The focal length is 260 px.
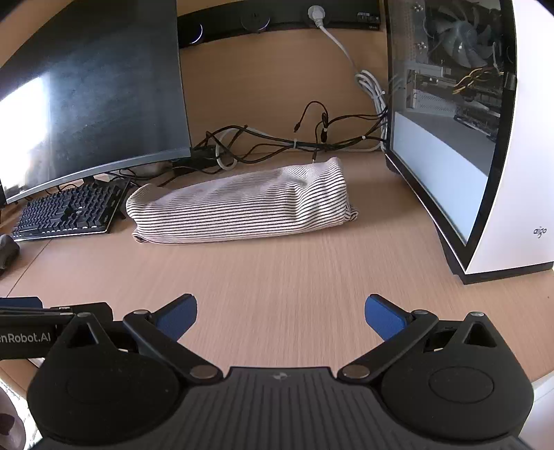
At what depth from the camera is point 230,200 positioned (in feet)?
1.014

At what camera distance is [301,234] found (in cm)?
32.6

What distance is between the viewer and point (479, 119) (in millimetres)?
196

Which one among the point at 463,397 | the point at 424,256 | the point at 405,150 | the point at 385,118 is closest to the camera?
the point at 463,397

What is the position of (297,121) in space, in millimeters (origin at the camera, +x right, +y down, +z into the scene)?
(39, -247, 537)

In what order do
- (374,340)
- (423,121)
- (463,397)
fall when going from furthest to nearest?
1. (423,121)
2. (374,340)
3. (463,397)

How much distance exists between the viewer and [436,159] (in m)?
0.315

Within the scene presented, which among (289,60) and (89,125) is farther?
(289,60)

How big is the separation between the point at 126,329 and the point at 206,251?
245mm

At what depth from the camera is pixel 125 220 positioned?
1.379ft

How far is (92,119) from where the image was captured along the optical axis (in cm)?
36.1

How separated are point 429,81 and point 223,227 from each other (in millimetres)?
362

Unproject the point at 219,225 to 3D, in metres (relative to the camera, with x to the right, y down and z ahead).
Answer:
(-0.073, -0.010, 0.311)

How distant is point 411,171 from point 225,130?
37.5 centimetres

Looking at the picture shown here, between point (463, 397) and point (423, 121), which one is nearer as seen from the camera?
point (463, 397)

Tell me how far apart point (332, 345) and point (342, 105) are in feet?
1.637

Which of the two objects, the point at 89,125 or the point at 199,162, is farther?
the point at 199,162

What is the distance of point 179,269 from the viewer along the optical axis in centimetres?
29.4

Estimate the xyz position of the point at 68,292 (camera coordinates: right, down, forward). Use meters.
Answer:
(-0.306, 0.085, 0.276)

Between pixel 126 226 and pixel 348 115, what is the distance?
0.491 m

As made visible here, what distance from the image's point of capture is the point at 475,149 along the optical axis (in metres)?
0.213

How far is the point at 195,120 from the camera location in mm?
558

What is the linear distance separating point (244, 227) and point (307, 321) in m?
0.141
